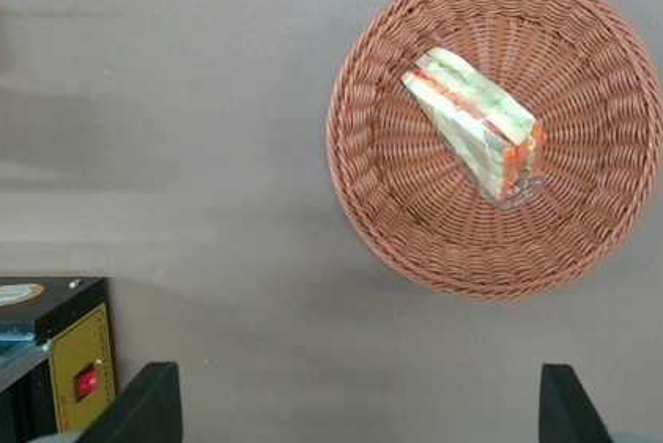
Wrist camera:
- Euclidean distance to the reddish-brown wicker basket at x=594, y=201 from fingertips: 45.0cm
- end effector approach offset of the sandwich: 33.1cm
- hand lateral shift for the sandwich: 6.3cm right
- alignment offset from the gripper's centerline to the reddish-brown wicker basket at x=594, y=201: 18.7cm right, 3.8cm down
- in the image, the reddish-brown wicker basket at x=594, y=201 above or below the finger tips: above
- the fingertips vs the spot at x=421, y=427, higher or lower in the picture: higher
